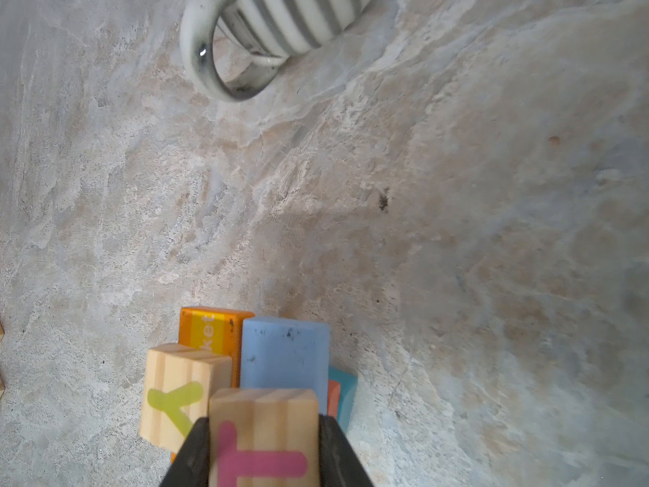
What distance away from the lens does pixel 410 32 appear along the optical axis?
16.9cm

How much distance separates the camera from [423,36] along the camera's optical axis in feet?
0.547

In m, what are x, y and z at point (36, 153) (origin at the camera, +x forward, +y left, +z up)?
(0.260, 0.268, 0.080)

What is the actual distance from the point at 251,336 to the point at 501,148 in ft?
0.413

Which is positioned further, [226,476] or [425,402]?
[425,402]

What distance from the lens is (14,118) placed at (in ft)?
0.913

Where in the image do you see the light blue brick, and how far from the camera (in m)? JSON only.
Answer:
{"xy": [284, 352], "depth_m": 0.106}

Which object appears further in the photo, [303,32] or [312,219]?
[312,219]

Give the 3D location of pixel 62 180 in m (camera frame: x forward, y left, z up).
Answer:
(0.244, 0.226, 0.052)

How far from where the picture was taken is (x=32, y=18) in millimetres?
284

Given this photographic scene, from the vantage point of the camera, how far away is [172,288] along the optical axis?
0.647 ft

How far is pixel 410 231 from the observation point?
0.523 ft

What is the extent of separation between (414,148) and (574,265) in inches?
2.92

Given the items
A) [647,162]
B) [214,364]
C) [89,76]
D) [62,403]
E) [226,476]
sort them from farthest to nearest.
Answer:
[89,76], [62,403], [647,162], [214,364], [226,476]

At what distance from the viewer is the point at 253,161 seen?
0.618ft

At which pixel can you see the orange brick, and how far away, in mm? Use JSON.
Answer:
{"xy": [214, 332], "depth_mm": 116}

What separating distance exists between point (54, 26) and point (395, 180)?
0.349 m

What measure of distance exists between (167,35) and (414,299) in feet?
0.768

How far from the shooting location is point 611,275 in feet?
0.455
